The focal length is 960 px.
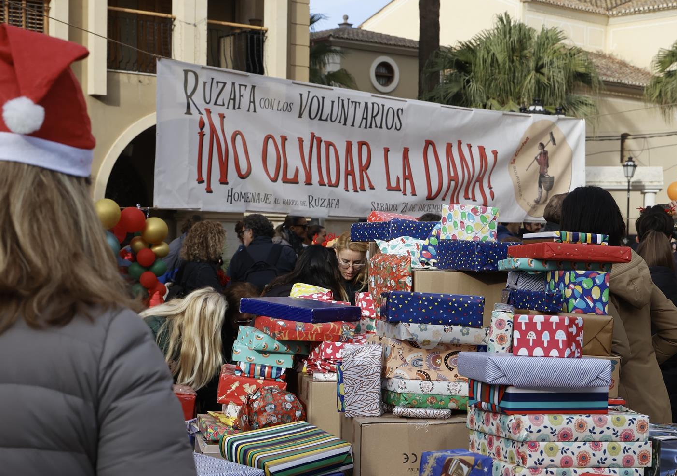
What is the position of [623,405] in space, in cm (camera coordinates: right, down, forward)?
(105, 62, 349)

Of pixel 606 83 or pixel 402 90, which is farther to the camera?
pixel 606 83

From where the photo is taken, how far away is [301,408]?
419 centimetres

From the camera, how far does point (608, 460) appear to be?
300cm

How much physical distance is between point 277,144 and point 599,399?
13.9 ft

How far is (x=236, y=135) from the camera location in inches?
265

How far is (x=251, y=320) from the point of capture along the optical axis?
5.47 m

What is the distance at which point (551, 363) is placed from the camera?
2.97 metres

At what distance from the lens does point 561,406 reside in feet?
9.91

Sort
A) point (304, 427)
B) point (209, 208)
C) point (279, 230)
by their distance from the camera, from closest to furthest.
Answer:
point (304, 427), point (209, 208), point (279, 230)

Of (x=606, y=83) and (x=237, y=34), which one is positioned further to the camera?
(x=606, y=83)

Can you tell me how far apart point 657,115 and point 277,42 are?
82.8 ft

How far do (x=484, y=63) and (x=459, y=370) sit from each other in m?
23.8

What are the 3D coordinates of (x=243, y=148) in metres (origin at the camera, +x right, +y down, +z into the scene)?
(-0.66, -0.63, 6.76)

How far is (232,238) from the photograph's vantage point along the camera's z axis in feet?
52.3

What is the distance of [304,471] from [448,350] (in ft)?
2.95

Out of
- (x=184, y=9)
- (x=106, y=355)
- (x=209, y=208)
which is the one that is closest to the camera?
(x=106, y=355)

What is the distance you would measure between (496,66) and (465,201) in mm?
19115

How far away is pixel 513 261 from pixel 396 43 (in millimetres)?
27808

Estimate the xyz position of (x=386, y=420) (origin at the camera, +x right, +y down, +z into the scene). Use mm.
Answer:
(187, 703, 3679)

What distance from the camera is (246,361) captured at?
4.50m

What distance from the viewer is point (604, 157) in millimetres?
38859
